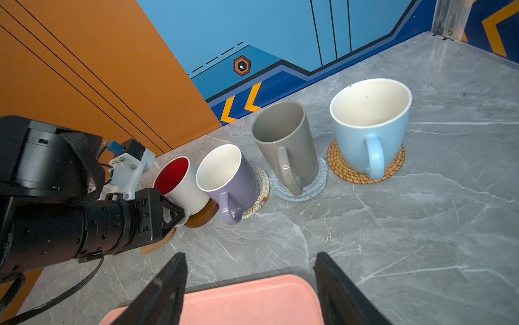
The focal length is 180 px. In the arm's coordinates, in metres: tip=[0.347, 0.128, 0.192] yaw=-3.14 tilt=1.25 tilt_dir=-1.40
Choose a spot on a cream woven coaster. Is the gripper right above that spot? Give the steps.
Cream woven coaster: at (263, 191)
Spot straight below the gripper: (318, 303)
Gap right in the image ≈ -0.062 m
Gap up in the image ≈ 0.160 m
Image right, in the arm's axes = (cos(yaw), sin(yaw)) = (cos(-3.14), sin(-3.14)) = (-1.000, -0.002)
Image up, in the arm's axes = (-sin(yaw), cos(yaw)) = (0.002, -1.000)
Move = gap right × image right + gap up × image up = -0.062 × (-1.000, -0.002) + 0.160 × (0.002, -1.000) = (0.062, -0.160) m
New position = tip + move = (0.347, 0.128) + (0.062, -0.160) = (0.409, -0.032) m
Length of the move = √(0.062² + (-0.160)²) = 0.172 m
Lined up (within 0.02 m)? 0.172 ≥ 0.02, so no
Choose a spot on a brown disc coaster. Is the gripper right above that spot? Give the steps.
Brown disc coaster: at (202, 217)
Spot straight below the gripper: (318, 303)
Gap right in the image ≈ -0.191 m
Gap up in the image ≈ 0.137 m
Image right, in the arm's axes = (cos(yaw), sin(yaw)) = (cos(-3.14), sin(-3.14)) = (-1.000, -0.002)
Image up, in the arm's axes = (-sin(yaw), cos(yaw)) = (0.002, -1.000)
Move = gap right × image right + gap up × image up = -0.191 × (-1.000, -0.002) + 0.137 × (0.002, -1.000) = (0.191, -0.137) m
New position = tip + move = (0.347, 0.128) + (0.191, -0.137) = (0.538, -0.009) m
Length of the move = √(0.191² + (-0.137)²) = 0.235 m
Lined up (within 0.02 m)? 0.235 ≥ 0.02, so no
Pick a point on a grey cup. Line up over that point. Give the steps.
Grey cup: at (283, 149)
Spot straight below the gripper: (318, 303)
Gap right in the image ≈ 0.010 m, ignoring height (the point only appears left of the landing spot because of the viewpoint)
Gap up in the image ≈ 0.139 m
Image right, in the arm's axes = (cos(yaw), sin(yaw)) = (cos(-3.14), sin(-3.14)) = (-1.000, -0.002)
Image up, in the arm's axes = (-sin(yaw), cos(yaw)) = (0.002, -1.000)
Move = gap right × image right + gap up × image up = 0.010 × (-1.000, -0.002) + 0.139 × (0.002, -1.000) = (-0.010, -0.139) m
New position = tip + move = (0.347, 0.128) + (-0.010, -0.139) = (0.337, -0.011) m
Length of the move = √((-0.010)² + (-0.139)²) = 0.139 m
Lined up to begin with (within 0.02 m)? 0.139 ≥ 0.02, so no
